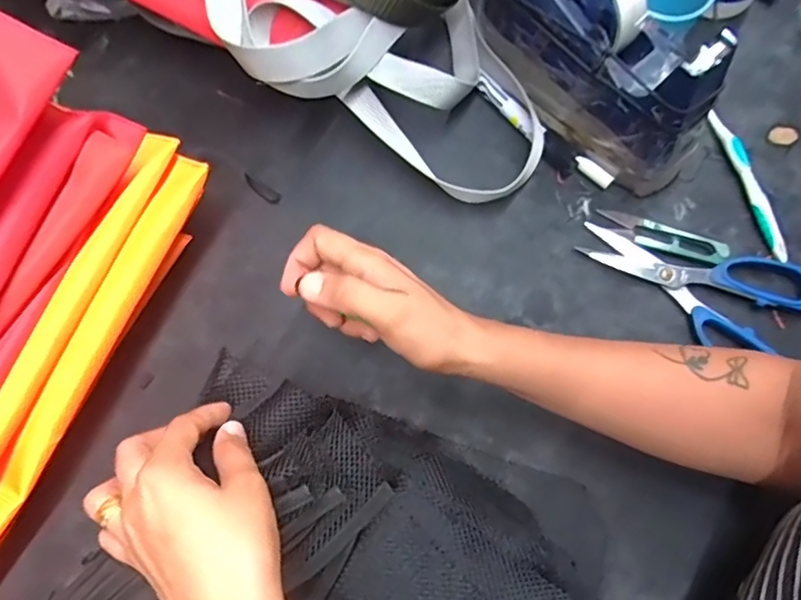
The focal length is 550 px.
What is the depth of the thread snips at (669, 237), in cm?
43.4
